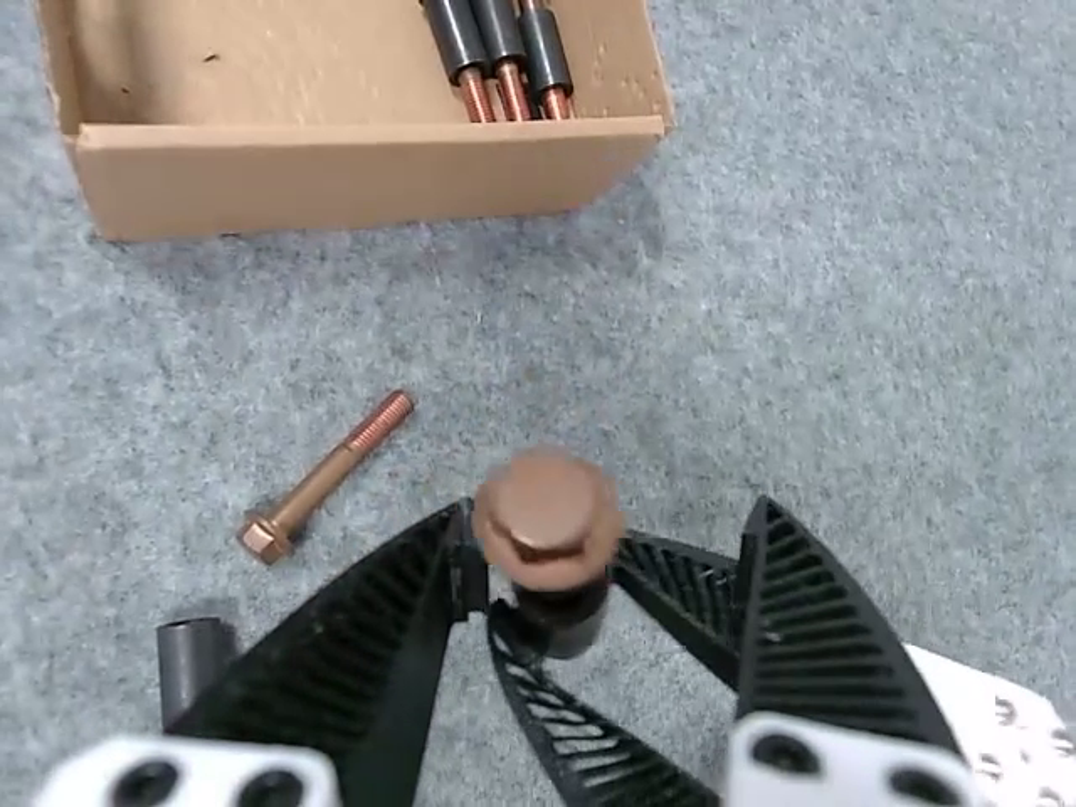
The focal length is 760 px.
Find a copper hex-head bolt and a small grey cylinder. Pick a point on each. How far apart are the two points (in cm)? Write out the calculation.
Copper hex-head bolt: pixel (266, 533), depth ≈ 24.6 cm
Small grey cylinder: pixel (195, 648), depth ≈ 23.1 cm
Gap across the image ≈ 3.5 cm
Depth gap = 24.6 - 23.1 = 1.5 cm
Straight-line distance = sqrt(gap across the image^2 + depth gap^2) = sqrt(3.5^2 + 1.5^2) = 3.8 cm
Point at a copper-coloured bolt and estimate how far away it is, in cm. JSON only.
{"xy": [473, 84], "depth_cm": 30.6}
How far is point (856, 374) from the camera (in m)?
0.362
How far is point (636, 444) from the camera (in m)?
0.312
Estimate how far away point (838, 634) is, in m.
0.093
